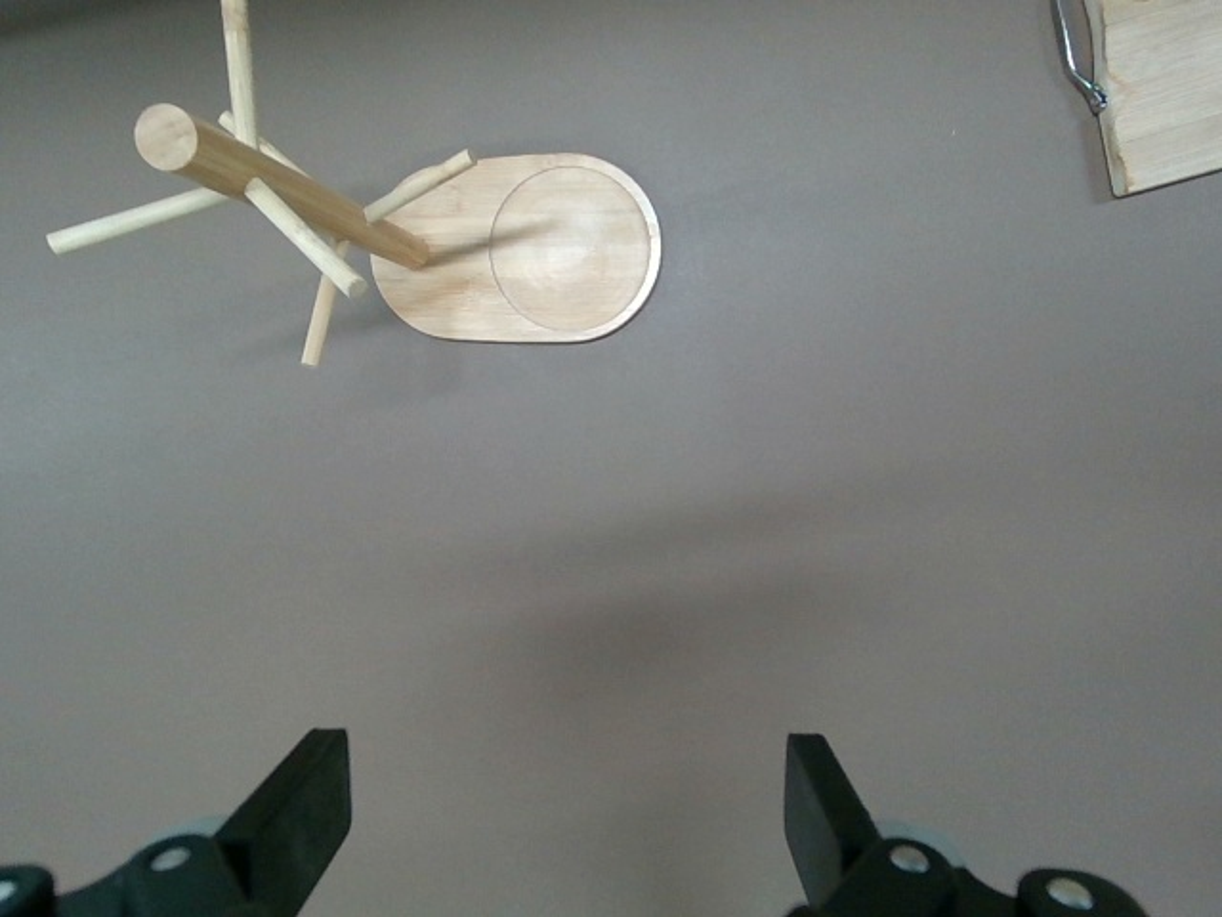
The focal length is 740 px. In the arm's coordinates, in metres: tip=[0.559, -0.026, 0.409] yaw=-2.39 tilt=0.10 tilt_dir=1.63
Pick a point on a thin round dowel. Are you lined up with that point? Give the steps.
Thin round dowel: at (260, 195)
Spot straight below the gripper: (636, 461)
Error right in the image ≈ -0.149 m
Error up in the image ≈ 0.153 m
Image right, in the arm's axes = (cos(yaw), sin(yaw)) = (cos(-2.39), sin(-2.39)) = (-0.731, -0.683)
Image up, in the arm's axes = (-sin(yaw), cos(yaw)) = (0.683, -0.731)
Move = error right · image right + error up · image up = -0.149 · (-0.731, -0.683) + 0.153 · (0.683, -0.731) = (0.213, -0.010) m
Target = tip + move = (0.559, -0.026) + (0.213, -0.010) = (0.772, -0.036) m
Distance to move = √(0.213² + (-0.010)²) = 0.213 m
Lined up (within 0.02 m)? 0.213 ≥ 0.02, so no
